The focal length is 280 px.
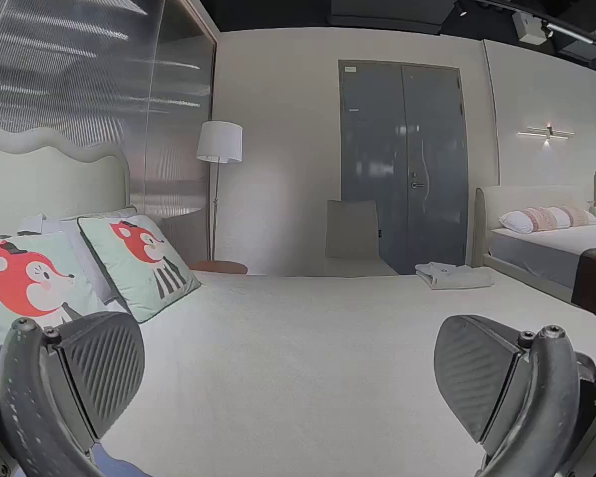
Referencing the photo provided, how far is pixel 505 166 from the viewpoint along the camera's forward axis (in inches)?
105.44

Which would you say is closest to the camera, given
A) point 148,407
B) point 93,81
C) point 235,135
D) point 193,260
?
point 148,407

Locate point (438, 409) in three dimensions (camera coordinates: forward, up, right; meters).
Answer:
(0.463, -0.348, 0.270)

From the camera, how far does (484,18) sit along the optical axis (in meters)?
2.363

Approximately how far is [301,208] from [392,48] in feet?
6.748

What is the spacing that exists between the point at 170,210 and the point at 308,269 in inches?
60.15

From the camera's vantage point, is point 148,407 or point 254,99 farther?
point 254,99

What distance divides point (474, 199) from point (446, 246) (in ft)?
2.020

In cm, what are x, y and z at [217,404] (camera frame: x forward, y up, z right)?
(50.6, -34.0, -15.6)

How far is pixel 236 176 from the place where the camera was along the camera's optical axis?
9.336ft

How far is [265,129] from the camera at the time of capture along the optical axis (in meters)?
2.767

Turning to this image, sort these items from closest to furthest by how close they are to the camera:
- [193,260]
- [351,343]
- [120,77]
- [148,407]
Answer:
[148,407]
[351,343]
[120,77]
[193,260]

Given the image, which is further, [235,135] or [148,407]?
[235,135]

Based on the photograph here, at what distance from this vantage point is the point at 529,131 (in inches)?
101.13

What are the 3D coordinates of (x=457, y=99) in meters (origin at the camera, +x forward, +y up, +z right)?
(2.598, 1.473, 1.821)

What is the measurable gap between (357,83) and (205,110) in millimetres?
1629

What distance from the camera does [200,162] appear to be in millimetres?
2599

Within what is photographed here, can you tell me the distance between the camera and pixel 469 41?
2437mm

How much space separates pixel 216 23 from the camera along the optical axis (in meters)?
2.602

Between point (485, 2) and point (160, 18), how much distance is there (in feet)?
9.785

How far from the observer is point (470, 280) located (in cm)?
108.9

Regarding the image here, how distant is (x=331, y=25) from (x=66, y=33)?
2723mm

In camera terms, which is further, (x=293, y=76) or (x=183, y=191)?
(x=293, y=76)
